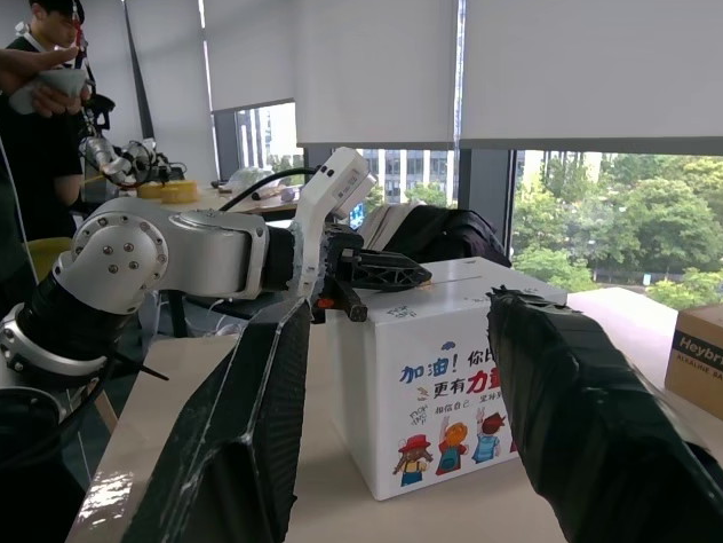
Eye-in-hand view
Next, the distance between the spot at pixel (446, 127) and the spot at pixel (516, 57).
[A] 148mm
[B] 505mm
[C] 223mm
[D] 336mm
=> C
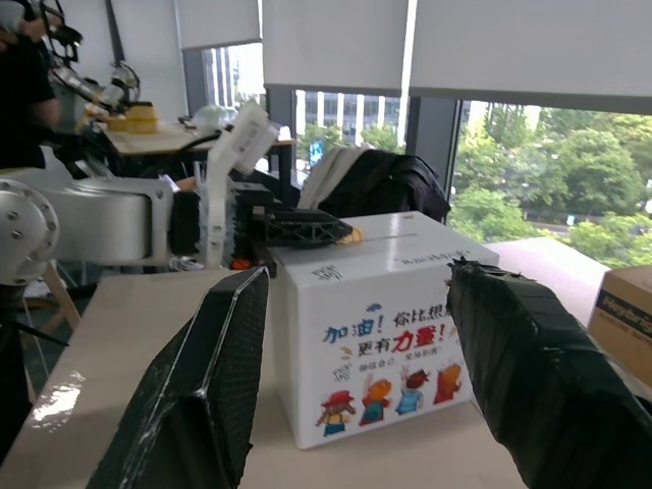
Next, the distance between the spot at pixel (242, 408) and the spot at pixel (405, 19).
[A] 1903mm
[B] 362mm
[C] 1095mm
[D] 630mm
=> C
